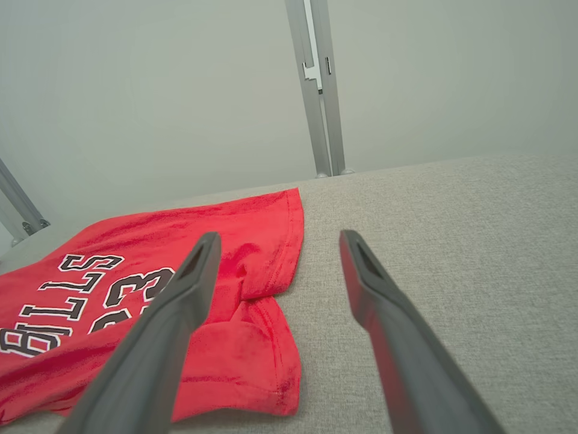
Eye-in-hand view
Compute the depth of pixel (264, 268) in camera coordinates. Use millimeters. Its depth is about 267 mm.
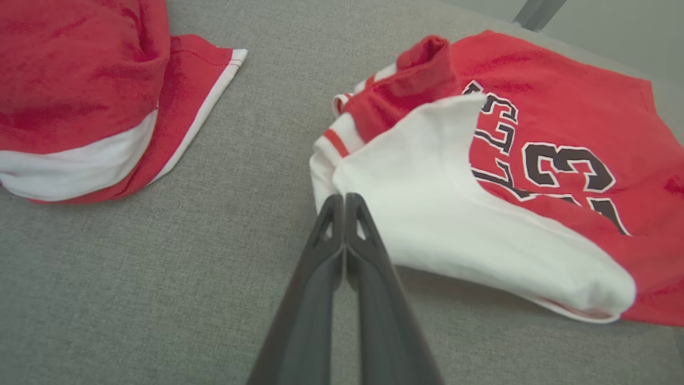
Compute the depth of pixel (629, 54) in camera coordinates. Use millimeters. Its depth is about 642 mm.
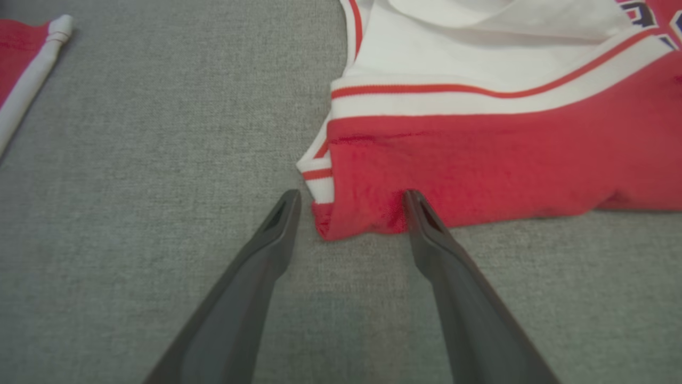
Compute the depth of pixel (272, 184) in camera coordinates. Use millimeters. Its depth is about 108 mm.
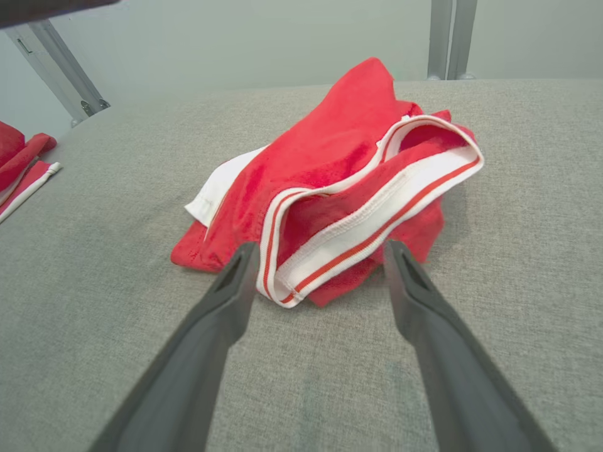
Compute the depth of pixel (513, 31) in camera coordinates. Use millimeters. Its depth is about 521 mm.
